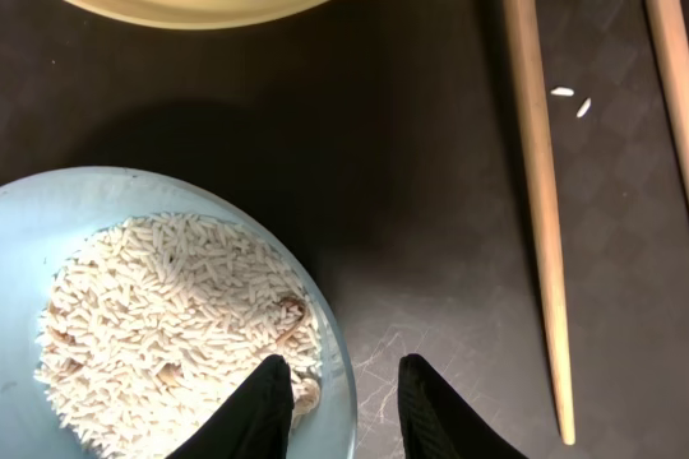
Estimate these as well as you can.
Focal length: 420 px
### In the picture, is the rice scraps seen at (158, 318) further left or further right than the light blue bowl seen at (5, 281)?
right

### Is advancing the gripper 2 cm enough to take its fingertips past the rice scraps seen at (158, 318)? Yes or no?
no

